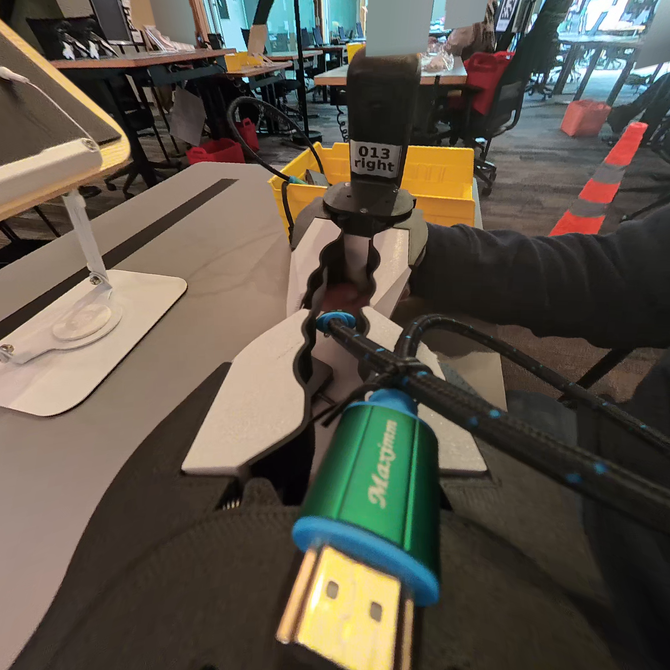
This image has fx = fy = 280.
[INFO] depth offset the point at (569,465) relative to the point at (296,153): -3.16 m
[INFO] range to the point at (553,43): 3.92 m
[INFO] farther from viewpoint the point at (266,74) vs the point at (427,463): the point at (266,74)
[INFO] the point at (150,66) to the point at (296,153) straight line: 1.64 m
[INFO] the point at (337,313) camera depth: 0.13 m
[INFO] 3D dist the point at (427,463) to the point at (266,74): 4.33 m
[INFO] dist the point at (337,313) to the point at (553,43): 6.33 m
